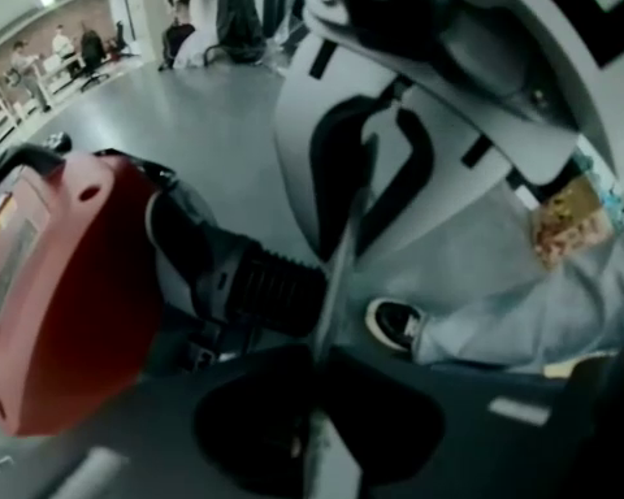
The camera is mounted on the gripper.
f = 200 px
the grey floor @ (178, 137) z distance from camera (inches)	24.3
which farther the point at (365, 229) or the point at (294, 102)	point at (365, 229)
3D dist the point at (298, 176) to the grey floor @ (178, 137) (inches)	32.5
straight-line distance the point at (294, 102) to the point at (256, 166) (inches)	22.4
